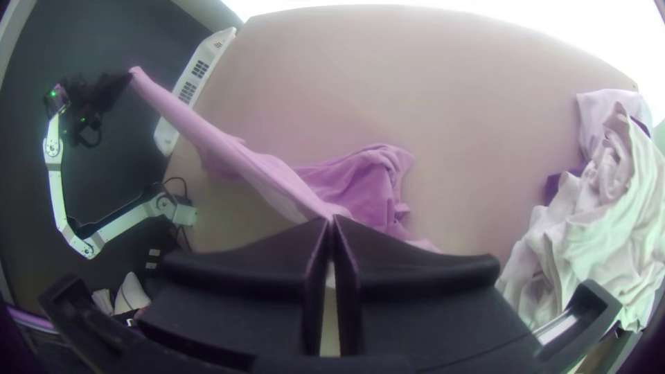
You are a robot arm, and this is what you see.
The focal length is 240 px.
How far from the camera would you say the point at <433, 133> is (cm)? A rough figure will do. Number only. 34
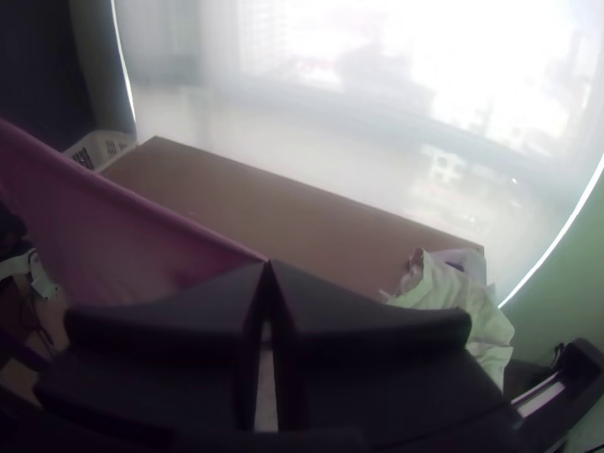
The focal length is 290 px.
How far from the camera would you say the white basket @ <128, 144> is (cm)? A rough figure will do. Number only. 94
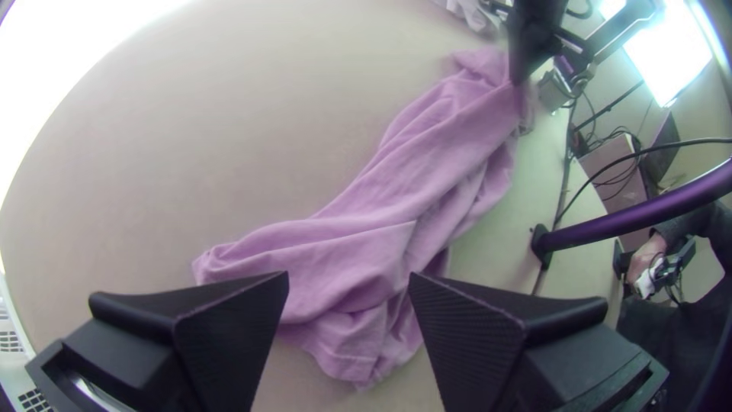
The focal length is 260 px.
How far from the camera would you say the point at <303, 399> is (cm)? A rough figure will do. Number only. 20
